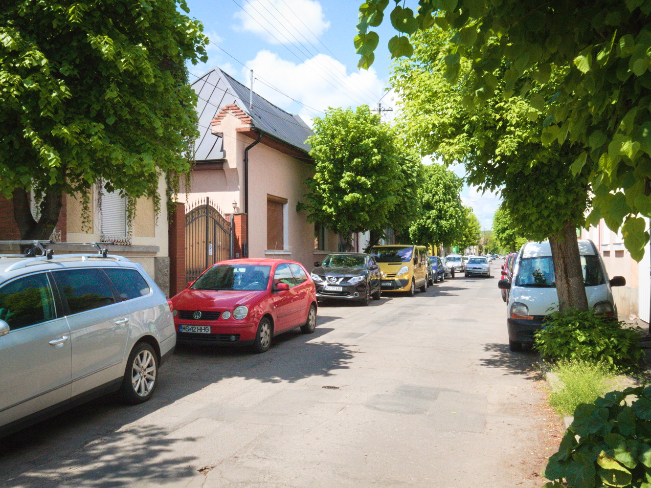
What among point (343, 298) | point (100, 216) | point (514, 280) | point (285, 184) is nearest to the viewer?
point (514, 280)

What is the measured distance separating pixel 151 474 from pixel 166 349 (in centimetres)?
274

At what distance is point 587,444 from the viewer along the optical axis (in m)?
3.09

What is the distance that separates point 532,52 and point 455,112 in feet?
16.7

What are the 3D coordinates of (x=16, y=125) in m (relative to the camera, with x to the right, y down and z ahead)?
(-3.91, -1.50, 7.06)

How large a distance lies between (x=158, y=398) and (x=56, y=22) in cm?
470

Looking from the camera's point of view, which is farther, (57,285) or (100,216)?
(100,216)

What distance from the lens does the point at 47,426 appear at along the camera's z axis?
5658mm

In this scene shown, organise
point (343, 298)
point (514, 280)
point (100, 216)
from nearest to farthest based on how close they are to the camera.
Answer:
1. point (514, 280)
2. point (100, 216)
3. point (343, 298)

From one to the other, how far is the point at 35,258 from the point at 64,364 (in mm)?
1104

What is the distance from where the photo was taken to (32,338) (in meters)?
4.83

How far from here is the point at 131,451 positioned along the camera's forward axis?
491 centimetres

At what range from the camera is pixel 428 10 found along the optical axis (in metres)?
2.83

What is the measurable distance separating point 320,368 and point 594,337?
3.85 m

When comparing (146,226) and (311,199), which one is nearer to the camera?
(146,226)

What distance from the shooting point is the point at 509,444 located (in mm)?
5183

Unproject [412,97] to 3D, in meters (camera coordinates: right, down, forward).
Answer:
(1.46, -2.46, 9.30)

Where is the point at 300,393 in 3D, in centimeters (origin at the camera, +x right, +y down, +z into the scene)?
(-31, 187, 695)

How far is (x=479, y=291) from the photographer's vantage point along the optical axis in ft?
84.3

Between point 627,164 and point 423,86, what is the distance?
6789 millimetres

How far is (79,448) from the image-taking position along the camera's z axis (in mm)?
4993

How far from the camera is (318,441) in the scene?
514cm

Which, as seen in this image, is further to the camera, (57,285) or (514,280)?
(514,280)
